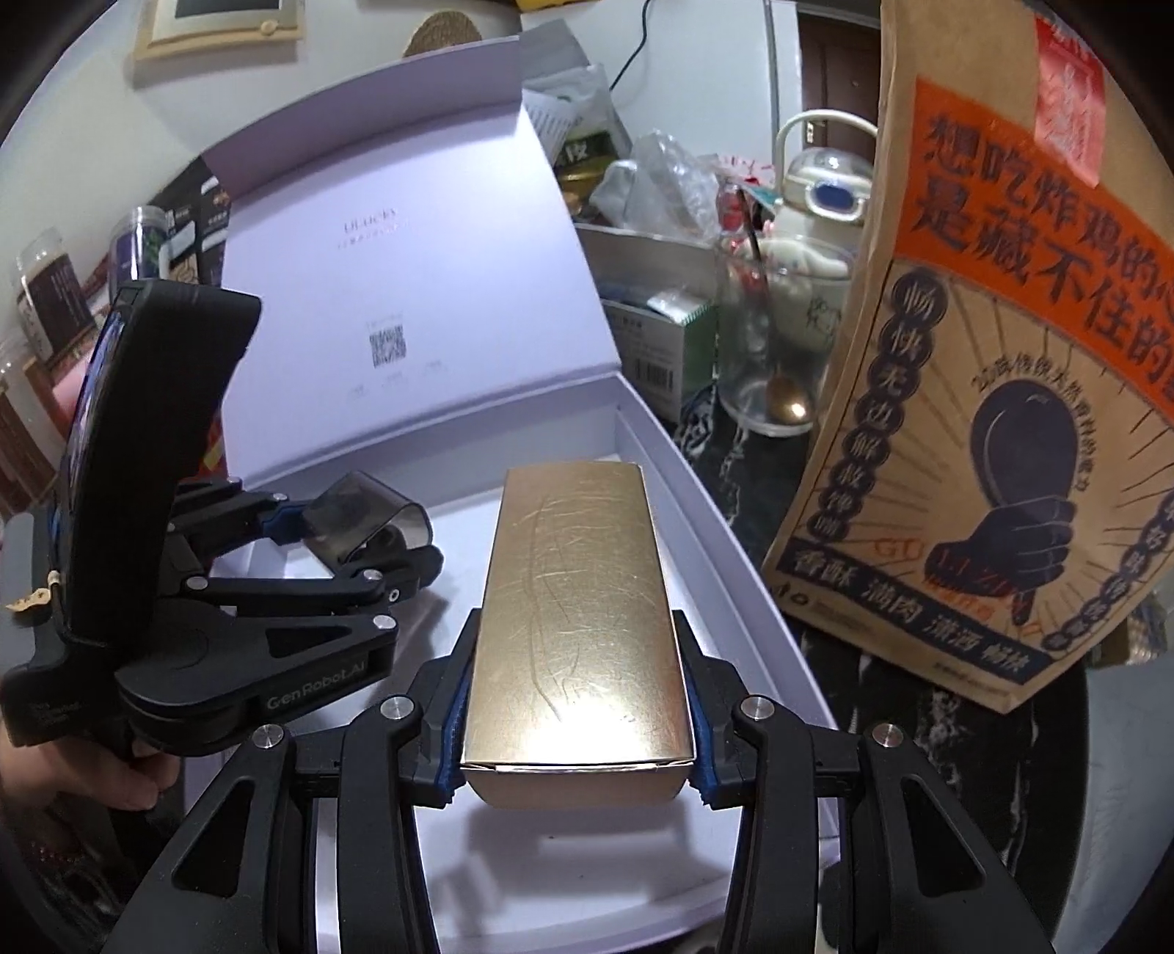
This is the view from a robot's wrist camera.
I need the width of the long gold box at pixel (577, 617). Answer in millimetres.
43 mm

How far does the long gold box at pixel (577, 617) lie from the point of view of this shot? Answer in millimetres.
98 mm

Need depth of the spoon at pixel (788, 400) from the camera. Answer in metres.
0.254 m

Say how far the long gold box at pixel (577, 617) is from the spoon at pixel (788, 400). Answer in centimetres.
22.2 cm

